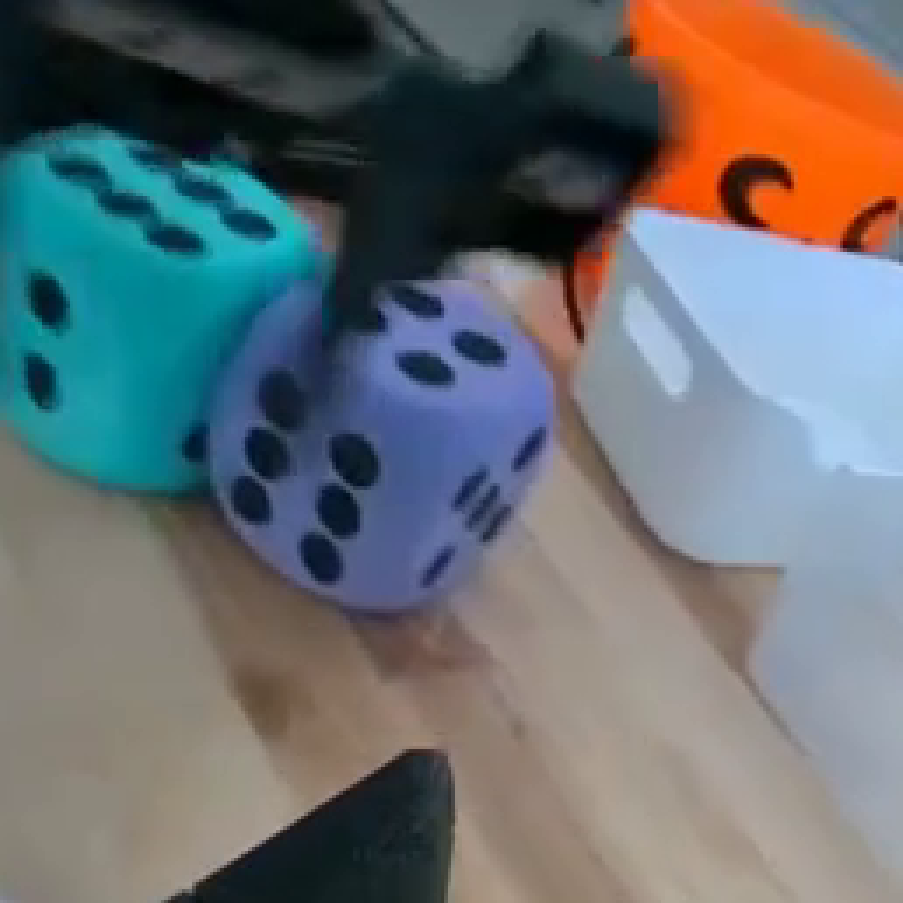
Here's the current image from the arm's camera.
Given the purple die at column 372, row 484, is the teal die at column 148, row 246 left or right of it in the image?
left
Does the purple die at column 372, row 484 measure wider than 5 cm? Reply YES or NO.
YES
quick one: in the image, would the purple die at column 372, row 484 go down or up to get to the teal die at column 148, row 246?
up
